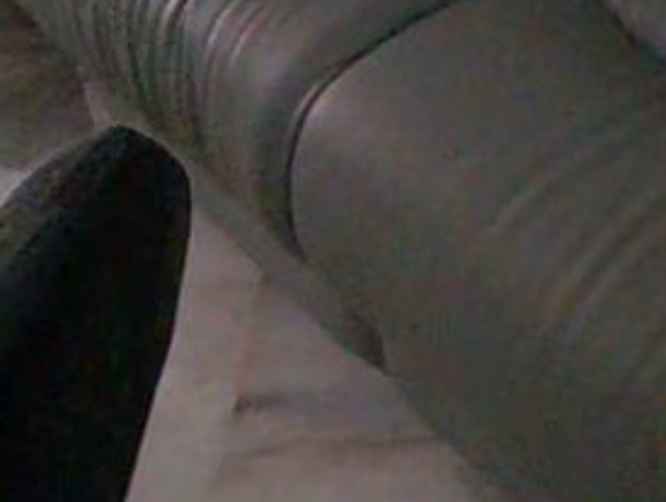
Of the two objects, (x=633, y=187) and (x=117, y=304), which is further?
(x=633, y=187)

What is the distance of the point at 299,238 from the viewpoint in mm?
699

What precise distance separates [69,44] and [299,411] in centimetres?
40.5

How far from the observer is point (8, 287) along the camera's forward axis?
0.073 meters

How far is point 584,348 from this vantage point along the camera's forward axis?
1.625ft

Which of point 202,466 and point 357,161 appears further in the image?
point 202,466

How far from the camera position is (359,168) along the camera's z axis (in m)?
0.605

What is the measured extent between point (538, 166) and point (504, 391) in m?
0.125

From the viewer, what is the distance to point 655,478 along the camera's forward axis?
1.581 ft

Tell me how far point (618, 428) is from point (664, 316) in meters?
0.059

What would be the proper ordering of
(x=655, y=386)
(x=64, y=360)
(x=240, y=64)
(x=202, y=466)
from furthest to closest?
(x=202, y=466) → (x=240, y=64) → (x=655, y=386) → (x=64, y=360)

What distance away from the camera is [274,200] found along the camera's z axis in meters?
0.691

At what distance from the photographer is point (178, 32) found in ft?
2.372

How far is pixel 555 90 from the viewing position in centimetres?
58.5

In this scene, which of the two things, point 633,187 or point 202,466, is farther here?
point 202,466

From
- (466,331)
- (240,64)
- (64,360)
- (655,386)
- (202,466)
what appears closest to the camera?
(64,360)

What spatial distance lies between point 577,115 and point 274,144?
0.204m

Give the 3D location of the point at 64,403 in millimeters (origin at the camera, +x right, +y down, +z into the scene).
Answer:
(-19, 10, 74)

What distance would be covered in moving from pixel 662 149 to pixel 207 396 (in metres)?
0.598

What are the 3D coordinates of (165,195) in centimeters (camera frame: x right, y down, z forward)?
(-1.6, -0.6, 9.8)

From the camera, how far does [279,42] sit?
65.8cm

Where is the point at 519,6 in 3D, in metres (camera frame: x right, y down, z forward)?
(0.127, -0.166, 0.654)

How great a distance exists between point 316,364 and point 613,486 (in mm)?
533
